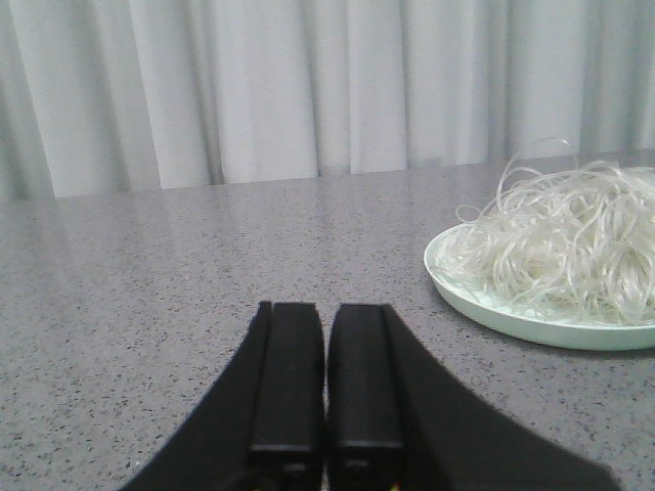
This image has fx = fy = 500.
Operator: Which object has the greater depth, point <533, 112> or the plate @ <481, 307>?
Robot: point <533, 112>
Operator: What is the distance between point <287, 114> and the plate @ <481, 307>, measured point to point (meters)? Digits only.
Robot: 0.477
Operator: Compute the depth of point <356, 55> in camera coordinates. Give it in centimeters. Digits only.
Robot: 66.0
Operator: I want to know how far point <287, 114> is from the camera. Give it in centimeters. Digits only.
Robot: 69.9
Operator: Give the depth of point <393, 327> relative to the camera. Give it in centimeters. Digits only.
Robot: 10.3
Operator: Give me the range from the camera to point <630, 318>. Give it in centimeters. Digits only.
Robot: 27.2
